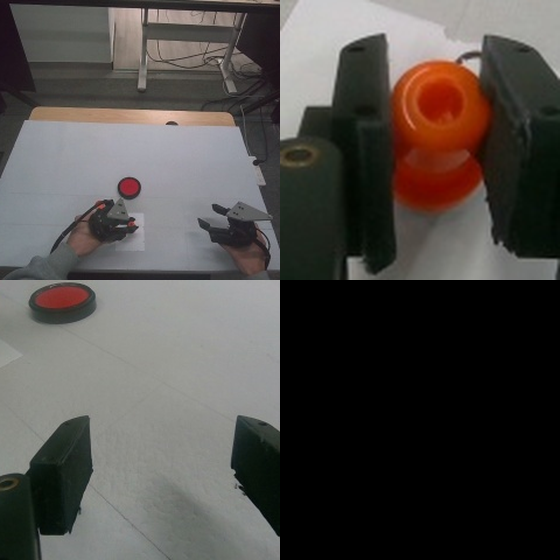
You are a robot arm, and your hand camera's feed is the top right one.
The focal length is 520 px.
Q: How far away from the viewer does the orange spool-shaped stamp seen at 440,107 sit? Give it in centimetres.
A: 10.2
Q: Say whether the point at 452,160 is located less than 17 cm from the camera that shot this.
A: Yep
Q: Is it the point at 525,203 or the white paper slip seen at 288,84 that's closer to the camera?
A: point at 525,203
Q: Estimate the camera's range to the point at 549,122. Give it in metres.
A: 0.078
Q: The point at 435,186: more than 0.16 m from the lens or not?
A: Nope
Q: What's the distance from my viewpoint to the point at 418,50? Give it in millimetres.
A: 130
